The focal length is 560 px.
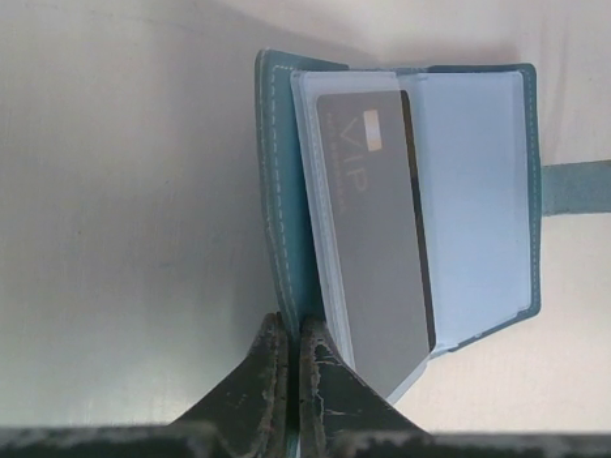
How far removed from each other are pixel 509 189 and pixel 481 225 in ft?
0.077

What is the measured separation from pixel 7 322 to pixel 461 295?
0.450ft

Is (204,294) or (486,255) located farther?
(486,255)

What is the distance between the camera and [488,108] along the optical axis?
0.202 metres

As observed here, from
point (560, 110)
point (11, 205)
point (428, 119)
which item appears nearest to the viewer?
point (11, 205)

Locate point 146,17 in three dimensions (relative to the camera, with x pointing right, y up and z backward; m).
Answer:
(-0.040, 0.053, -0.144)

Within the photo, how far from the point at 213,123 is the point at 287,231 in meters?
0.046

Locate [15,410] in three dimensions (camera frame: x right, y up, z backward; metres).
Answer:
(-0.068, -0.042, -0.127)

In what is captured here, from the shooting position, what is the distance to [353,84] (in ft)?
0.467

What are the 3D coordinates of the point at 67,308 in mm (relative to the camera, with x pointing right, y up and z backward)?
(-58, -19, -134)

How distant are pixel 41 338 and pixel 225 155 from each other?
6.7 cm

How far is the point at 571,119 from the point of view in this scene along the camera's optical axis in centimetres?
25.5

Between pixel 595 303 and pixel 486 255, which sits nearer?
pixel 486 255

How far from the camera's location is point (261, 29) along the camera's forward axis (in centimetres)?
16.3

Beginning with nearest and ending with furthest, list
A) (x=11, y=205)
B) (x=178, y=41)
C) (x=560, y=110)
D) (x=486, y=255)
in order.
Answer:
(x=11, y=205)
(x=178, y=41)
(x=486, y=255)
(x=560, y=110)

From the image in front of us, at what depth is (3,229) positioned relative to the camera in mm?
126

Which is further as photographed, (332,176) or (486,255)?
(486,255)

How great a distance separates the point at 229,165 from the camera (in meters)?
0.158

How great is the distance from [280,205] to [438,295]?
0.255 feet

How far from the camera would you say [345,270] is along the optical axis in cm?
13.8

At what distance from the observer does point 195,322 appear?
0.502 feet

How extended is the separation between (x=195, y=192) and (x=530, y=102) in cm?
14.1

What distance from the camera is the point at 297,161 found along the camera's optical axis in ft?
0.422
